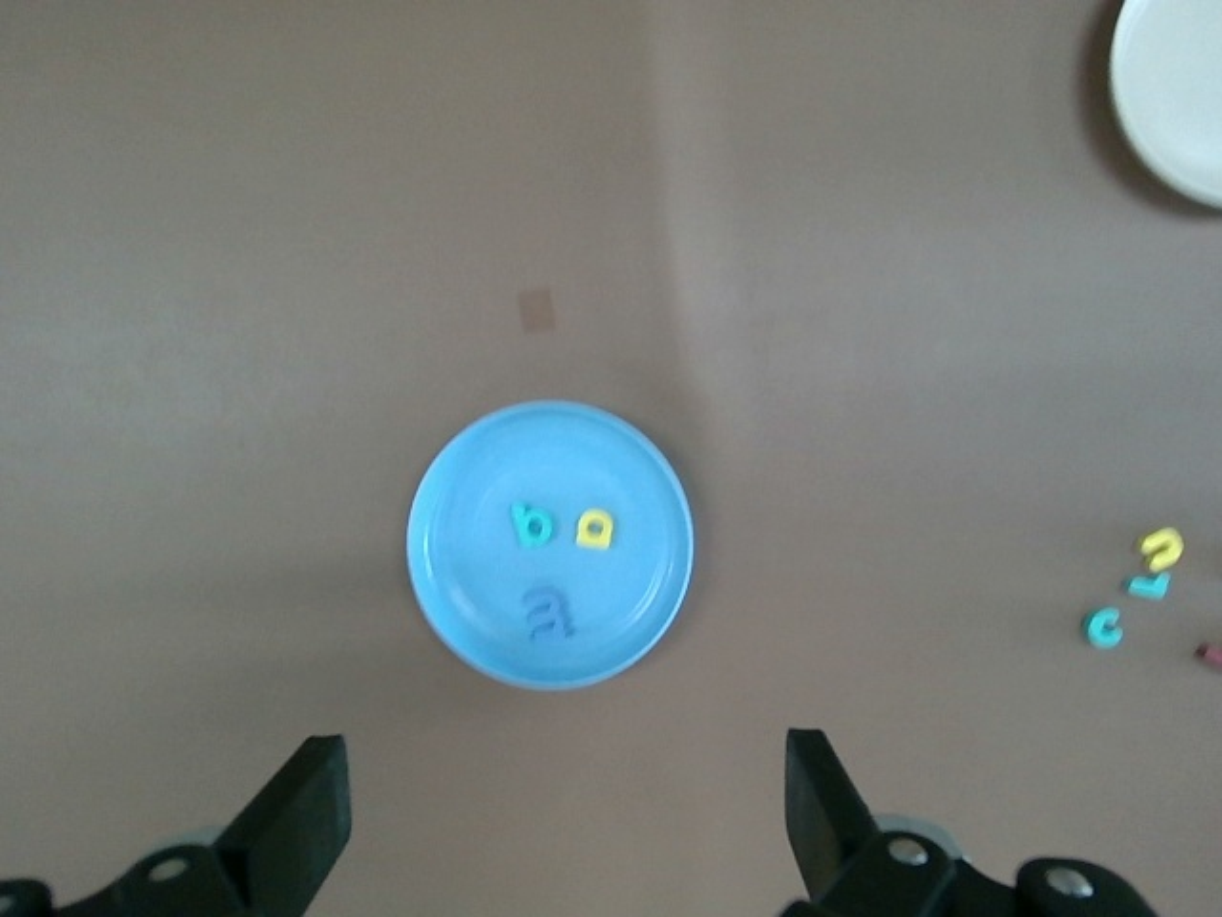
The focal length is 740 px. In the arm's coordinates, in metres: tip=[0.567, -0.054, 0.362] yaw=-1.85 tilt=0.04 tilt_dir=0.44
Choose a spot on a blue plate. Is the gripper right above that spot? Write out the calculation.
Blue plate: pixel (548, 524)
Spot straight below the gripper: (616, 524)
Offset right in the picture ≈ -0.047 m
Offset up in the picture ≈ 0.001 m
Picture right, in the arm's axes = (cos(yaw), sin(yaw)) = (cos(-1.85), sin(-1.85)) = (-0.276, -0.961)
Picture up, in the arm's axes = (-sin(yaw), cos(yaw)) = (0.961, -0.276)
Move = offset right · picture right + offset up · picture up = -0.047 · (-0.276, -0.961) + 0.001 · (0.961, -0.276) = (0.014, 0.045) m
Goal = tip + move = (0.567, -0.054) + (0.014, 0.045) = (0.581, -0.009) m
Distance to move = √(0.014² + 0.045²) = 0.047 m
Lined up (within 0.02 m)? 0.047 ≥ 0.02, so no
